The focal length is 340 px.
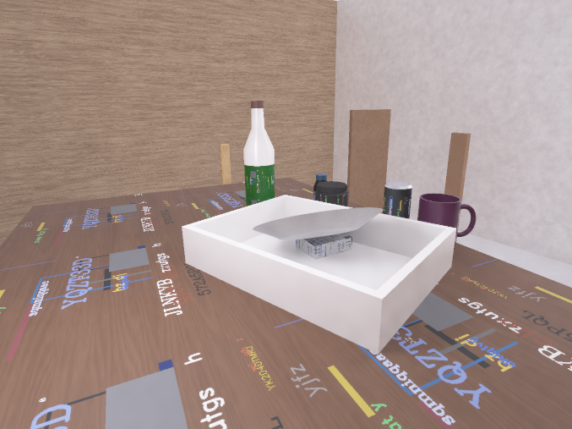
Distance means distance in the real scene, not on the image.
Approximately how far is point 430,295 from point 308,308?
20.6 centimetres

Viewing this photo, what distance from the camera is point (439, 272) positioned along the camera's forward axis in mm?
577

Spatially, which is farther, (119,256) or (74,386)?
(119,256)

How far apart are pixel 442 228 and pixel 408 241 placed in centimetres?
7.0

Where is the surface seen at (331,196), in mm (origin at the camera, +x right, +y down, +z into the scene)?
(112, -43, 837)

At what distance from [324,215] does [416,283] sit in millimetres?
163

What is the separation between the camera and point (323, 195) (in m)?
0.845

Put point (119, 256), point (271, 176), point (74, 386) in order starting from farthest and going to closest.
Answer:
1. point (271, 176)
2. point (119, 256)
3. point (74, 386)

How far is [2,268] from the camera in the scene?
2.143 feet

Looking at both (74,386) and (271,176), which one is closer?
(74,386)

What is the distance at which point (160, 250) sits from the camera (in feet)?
2.373

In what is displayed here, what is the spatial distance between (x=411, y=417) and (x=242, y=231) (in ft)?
1.616

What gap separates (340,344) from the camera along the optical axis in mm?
435

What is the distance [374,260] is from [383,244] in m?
0.056

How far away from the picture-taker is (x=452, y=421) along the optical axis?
330mm

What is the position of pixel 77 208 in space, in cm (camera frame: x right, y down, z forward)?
(-63.4, -1.8, 103.7)

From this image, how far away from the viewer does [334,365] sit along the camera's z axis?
40.1cm

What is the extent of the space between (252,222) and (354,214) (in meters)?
0.291

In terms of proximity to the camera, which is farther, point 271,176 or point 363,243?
point 271,176

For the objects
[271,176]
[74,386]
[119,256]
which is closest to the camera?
[74,386]

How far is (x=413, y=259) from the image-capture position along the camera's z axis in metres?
0.494

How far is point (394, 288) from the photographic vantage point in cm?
42.0

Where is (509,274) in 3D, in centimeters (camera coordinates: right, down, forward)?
(39.0, 10.5, 60.4)
